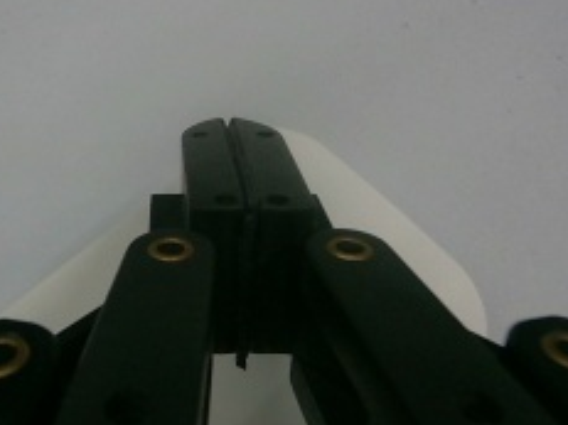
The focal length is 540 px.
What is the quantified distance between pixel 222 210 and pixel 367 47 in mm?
112

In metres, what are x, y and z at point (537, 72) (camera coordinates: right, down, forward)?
(0.077, -0.043, 0.178)

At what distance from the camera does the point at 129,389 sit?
5.2 cm

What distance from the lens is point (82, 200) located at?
5.65 inches

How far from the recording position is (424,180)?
0.519 feet

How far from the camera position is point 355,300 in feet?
0.228

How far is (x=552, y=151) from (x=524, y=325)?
0.365 ft

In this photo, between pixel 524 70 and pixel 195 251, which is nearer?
pixel 195 251

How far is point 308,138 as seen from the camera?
16.0 cm

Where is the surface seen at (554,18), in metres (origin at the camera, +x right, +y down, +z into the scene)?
(0.086, -0.064, 0.188)

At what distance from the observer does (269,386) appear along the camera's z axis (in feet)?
0.375

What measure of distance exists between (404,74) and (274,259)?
10.7 centimetres

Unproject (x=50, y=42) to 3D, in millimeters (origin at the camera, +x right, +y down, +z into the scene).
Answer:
(-77, -57, 165)

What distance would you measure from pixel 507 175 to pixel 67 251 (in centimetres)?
12.4

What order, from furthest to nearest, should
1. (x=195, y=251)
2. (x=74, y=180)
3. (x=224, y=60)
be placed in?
(x=224, y=60) → (x=74, y=180) → (x=195, y=251)

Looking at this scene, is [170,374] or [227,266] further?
[227,266]

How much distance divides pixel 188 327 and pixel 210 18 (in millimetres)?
140

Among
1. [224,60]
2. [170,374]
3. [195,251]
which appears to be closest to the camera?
[170,374]

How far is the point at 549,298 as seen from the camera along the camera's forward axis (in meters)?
0.148

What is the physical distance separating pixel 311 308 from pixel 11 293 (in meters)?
0.091

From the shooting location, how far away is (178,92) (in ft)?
0.532

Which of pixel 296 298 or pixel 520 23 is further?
pixel 520 23

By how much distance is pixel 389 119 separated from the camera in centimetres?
16.6
